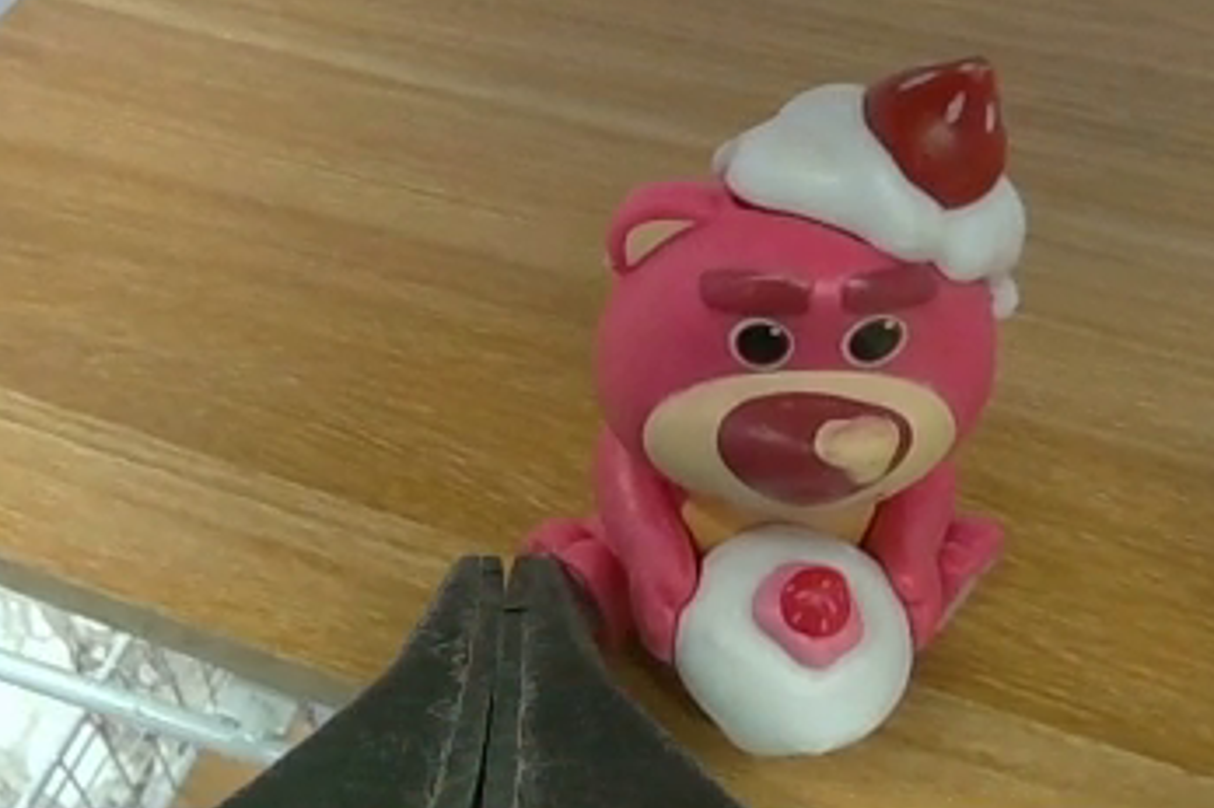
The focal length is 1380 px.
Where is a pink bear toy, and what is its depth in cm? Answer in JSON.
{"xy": [816, 292], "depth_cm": 11.5}
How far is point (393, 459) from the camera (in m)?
0.169
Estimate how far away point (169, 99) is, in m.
0.213
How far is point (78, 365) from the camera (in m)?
0.179
